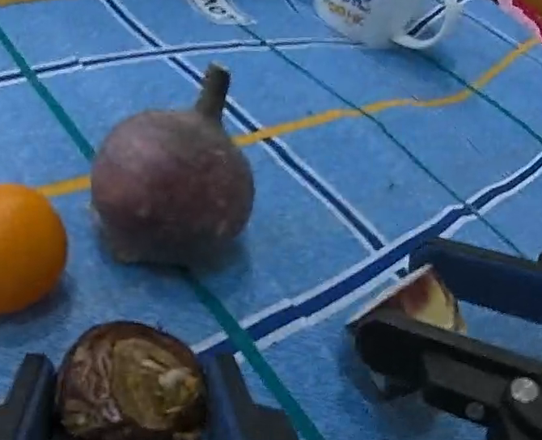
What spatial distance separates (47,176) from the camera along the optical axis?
164 mm

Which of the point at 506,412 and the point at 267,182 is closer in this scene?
the point at 506,412

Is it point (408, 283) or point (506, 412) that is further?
point (408, 283)

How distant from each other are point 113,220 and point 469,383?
0.343 feet

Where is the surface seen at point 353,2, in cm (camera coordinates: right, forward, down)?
(7.0, 34.6, -16.1)

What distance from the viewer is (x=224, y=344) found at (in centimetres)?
14.3

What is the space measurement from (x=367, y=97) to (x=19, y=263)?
0.754ft

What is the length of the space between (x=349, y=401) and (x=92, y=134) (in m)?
0.138

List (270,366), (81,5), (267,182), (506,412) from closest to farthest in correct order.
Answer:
(506,412) → (270,366) → (267,182) → (81,5)

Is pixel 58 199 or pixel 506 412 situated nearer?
pixel 506 412

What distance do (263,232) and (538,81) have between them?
0.316 meters

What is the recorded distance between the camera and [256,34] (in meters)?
0.309

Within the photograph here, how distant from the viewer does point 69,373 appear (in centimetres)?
9.9

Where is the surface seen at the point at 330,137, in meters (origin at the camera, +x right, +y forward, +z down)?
(0.030, 0.237, -0.039)

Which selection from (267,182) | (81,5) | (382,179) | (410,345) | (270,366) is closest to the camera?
(410,345)

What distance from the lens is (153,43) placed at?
257 mm

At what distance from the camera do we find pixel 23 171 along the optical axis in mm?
161

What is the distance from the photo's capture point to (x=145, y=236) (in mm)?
136

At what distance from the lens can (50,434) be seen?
9.8cm

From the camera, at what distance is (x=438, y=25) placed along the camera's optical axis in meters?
0.400

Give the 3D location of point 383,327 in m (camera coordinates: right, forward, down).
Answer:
(0.030, 0.122, 0.027)

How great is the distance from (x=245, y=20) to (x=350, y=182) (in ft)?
0.547

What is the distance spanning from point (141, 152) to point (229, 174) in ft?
0.084
